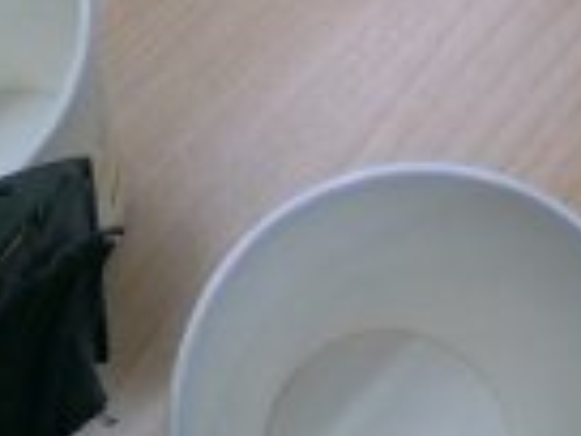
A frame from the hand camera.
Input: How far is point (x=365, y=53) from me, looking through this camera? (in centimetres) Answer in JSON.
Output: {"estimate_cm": 23.1}
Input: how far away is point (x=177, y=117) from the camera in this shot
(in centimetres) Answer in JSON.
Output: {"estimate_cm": 22.7}
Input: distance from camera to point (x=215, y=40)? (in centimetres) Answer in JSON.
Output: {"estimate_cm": 23.3}
